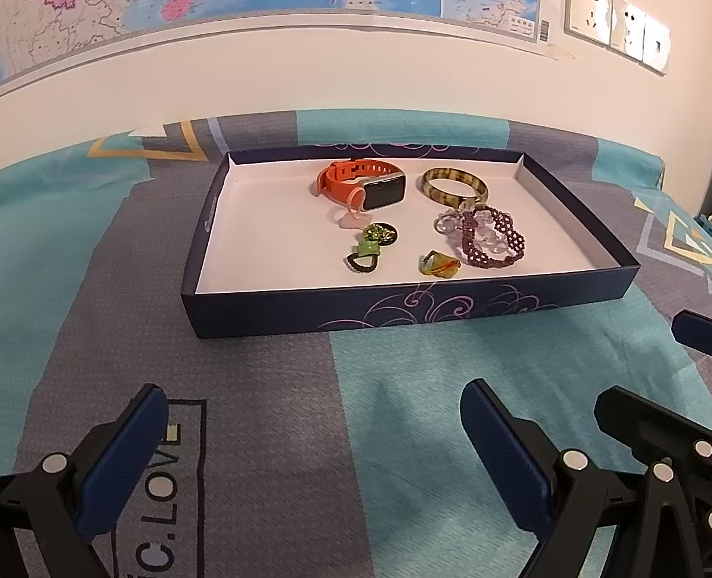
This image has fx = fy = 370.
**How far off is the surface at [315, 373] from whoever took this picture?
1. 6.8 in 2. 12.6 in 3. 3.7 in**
1

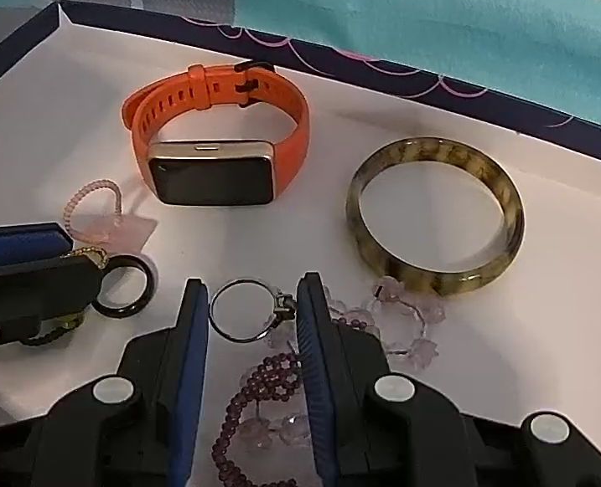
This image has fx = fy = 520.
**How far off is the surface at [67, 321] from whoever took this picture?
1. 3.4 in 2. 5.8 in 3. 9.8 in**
2

